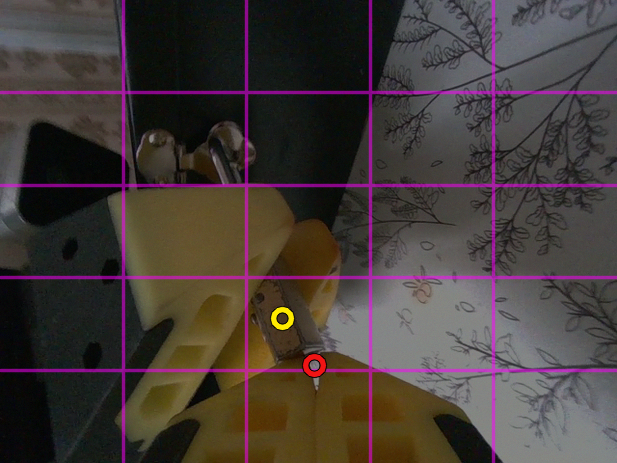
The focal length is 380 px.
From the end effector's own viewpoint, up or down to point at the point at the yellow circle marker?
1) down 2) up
2
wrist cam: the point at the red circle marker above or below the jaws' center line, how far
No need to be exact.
Up 9 mm
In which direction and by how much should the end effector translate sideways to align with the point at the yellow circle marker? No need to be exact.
Left 8 mm
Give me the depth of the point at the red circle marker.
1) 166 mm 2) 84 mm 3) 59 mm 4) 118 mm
2
